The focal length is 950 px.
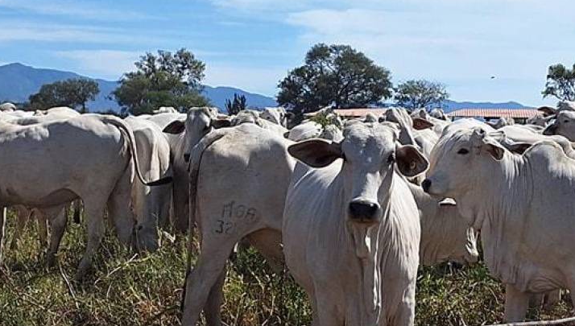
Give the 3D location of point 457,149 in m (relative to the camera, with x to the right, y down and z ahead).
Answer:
(1.30, -0.11, 7.32)

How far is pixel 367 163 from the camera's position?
5411 mm

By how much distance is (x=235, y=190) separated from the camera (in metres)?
7.08

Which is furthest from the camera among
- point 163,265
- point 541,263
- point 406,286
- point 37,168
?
point 37,168

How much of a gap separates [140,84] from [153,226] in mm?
61101

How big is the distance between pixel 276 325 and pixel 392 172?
234 cm

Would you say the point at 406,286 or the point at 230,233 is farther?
the point at 230,233

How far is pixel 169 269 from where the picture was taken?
8.85 meters

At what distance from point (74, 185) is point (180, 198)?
277 cm

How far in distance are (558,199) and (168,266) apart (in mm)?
3710

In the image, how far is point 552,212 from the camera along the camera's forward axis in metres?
7.05

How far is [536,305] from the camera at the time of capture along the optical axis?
8739mm

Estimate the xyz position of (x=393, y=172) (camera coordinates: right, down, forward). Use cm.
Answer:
(63, 6, 566)

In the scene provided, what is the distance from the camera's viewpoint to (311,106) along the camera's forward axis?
215ft

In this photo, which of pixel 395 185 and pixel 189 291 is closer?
pixel 395 185

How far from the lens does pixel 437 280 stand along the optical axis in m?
7.94

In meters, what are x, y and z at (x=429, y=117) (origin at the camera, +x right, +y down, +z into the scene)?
(2.51, -0.80, 16.90)

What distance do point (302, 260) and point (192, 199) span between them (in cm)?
160

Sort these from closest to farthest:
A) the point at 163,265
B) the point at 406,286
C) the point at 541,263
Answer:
the point at 406,286 → the point at 541,263 → the point at 163,265

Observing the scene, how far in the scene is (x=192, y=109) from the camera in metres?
11.9

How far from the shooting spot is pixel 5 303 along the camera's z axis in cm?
870

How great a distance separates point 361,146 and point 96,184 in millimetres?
5916
